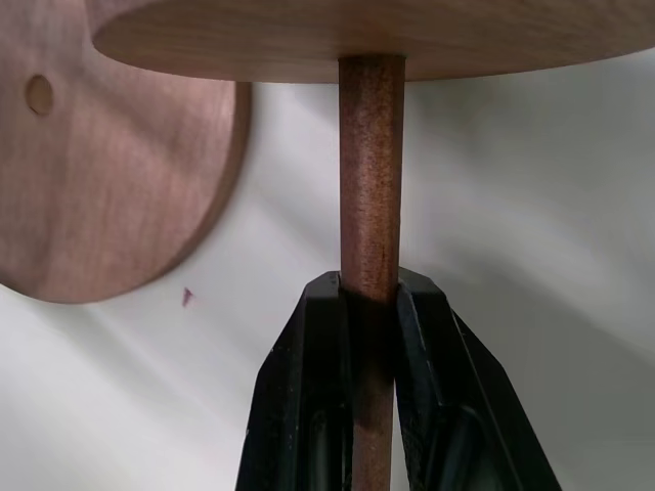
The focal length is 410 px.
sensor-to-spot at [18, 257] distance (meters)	0.157
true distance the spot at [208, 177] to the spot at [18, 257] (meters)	0.090
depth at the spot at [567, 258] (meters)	0.117
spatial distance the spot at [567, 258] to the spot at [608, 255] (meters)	0.011
